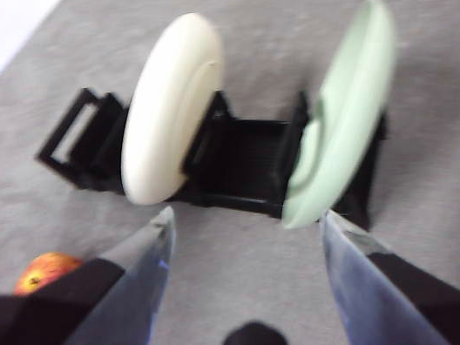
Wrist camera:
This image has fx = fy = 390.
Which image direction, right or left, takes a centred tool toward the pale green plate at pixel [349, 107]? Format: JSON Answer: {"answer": "right"}
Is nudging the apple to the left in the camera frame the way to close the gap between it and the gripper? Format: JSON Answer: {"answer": "no"}
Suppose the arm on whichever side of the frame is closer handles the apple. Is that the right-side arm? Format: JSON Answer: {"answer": "no"}
